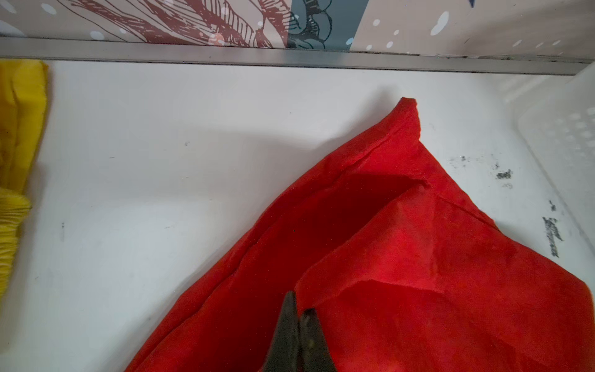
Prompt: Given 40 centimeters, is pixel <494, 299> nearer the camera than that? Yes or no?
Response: Yes.

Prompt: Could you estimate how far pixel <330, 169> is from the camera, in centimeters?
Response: 20.7 centimeters.

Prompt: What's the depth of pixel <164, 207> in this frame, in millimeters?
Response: 189 millimeters.

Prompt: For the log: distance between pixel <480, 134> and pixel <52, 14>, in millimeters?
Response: 494 millimeters.

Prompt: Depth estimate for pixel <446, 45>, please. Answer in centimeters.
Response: 30.6 centimeters.

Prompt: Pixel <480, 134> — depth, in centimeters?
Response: 27.6 centimeters.

